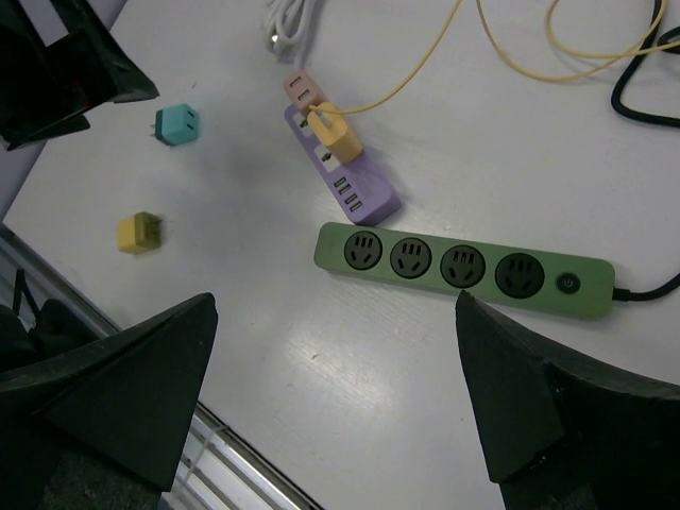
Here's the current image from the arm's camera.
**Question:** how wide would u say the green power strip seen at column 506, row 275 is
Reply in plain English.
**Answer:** Roughly 1.6 in.

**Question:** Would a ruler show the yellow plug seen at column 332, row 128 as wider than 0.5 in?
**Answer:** Yes.

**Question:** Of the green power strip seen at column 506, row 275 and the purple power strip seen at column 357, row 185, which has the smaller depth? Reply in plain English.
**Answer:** The green power strip is nearer the lens.

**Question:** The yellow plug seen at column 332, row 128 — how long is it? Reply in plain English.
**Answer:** around 2.1 in

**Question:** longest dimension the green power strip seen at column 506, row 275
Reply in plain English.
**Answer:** 9.7 in, roughly.

